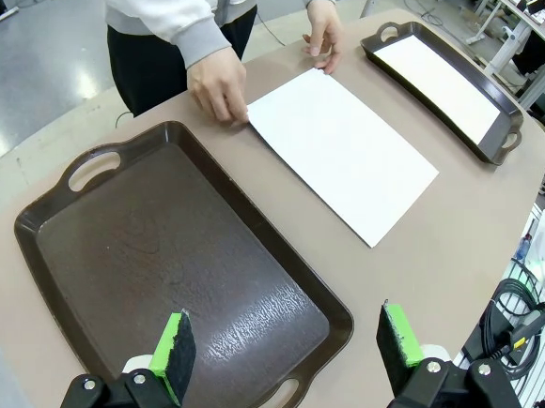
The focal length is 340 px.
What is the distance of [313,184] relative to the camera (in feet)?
1.625

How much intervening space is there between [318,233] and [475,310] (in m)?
0.287

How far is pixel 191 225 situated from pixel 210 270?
6.5cm

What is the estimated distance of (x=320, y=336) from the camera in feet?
1.292

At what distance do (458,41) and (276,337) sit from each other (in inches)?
124.49

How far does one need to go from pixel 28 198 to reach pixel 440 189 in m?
0.657

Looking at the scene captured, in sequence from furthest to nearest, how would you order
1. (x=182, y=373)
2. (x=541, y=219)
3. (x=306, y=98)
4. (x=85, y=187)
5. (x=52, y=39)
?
(x=52, y=39) > (x=541, y=219) > (x=306, y=98) > (x=85, y=187) > (x=182, y=373)

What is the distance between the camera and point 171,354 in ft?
0.348

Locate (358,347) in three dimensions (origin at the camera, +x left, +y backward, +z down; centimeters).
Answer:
(-11.0, -39.8, 18.3)

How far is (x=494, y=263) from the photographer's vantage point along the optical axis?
49.4 cm

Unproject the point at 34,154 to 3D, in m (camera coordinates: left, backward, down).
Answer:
(1.192, -1.396, -0.256)

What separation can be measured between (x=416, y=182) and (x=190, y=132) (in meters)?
0.370

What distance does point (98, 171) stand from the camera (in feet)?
1.439

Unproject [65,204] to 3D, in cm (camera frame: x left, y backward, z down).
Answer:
(28.5, -40.7, -0.1)

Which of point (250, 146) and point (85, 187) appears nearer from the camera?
point (85, 187)

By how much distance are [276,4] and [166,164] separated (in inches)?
88.25

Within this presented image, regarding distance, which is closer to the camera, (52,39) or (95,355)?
(95,355)

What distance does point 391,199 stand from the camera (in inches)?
20.05

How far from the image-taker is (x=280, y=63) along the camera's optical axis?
608mm

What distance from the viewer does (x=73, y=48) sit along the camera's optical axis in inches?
69.11

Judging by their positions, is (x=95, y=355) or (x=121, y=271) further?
(x=121, y=271)

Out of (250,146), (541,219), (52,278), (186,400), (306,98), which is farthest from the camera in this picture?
(541,219)

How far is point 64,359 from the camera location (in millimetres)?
327
